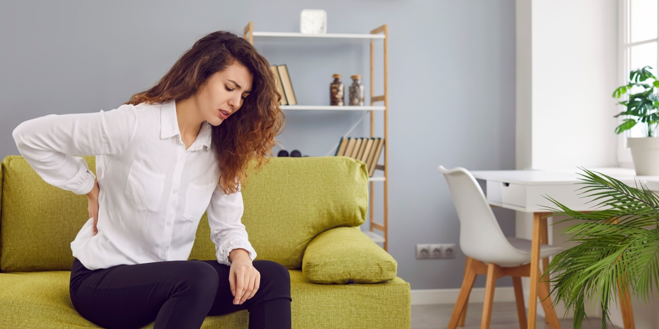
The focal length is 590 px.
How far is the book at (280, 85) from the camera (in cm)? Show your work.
Edge pixels: (274, 65), (284, 105)
True span ≈ 19.6 cm
Span in the image = √((284 - 274)² + (105 - 65)²) = 41 px
Distance from the camera = focal length × true span / span in the image = 590 × 19.6 / 41 = 282.0 cm
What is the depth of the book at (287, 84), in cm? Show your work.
Edge pixels: (281, 64), (292, 105)
True span ≈ 20.1 cm
Span in the image = √((292 - 281)² + (105 - 64)²) = 42 px
Distance from the camera = focal length × true span / span in the image = 590 × 20.1 / 42 = 282.4 cm
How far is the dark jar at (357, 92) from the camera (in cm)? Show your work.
Edge pixels: (356, 74), (356, 106)
True span ≈ 15.3 cm
Span in the image = 106 - 74 = 32 px
Distance from the camera = focal length × true span / span in the image = 590 × 15.3 / 32 = 282.1 cm
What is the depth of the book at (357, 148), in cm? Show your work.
Edge pixels: (360, 138), (353, 158)
True span ≈ 10.6 cm
Span in the image = √((360 - 353)² + (158 - 138)²) = 21 px
Distance from the camera = focal length × true span / span in the image = 590 × 10.6 / 21 = 297.8 cm
